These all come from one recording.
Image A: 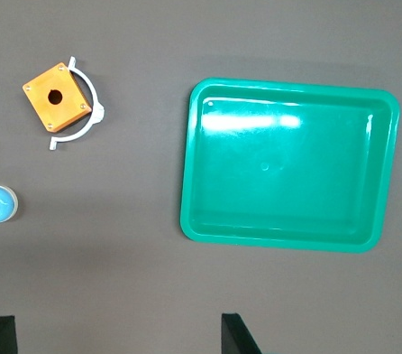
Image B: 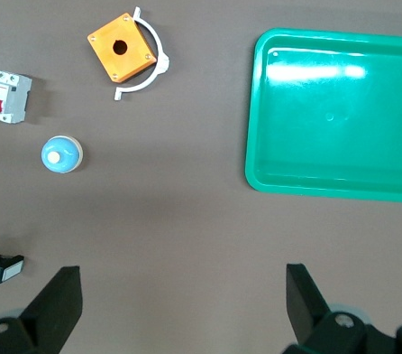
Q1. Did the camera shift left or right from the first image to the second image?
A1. Left

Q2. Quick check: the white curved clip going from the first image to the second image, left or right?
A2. Right

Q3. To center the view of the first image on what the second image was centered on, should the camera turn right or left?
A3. Left

